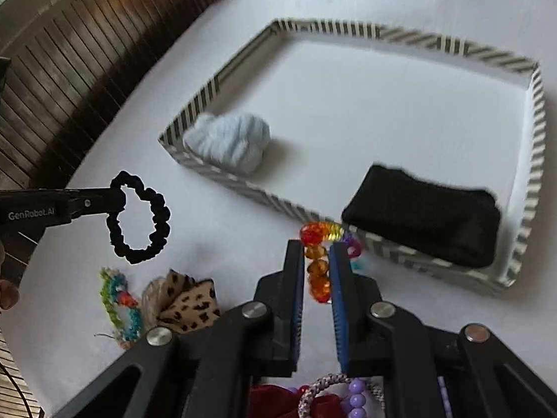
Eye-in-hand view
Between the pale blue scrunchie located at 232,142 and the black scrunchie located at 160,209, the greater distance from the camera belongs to the pale blue scrunchie.
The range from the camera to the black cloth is 17.8 centimetres.
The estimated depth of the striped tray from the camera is 25.2 centimetres.
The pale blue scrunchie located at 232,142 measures 4.9 centimetres across.
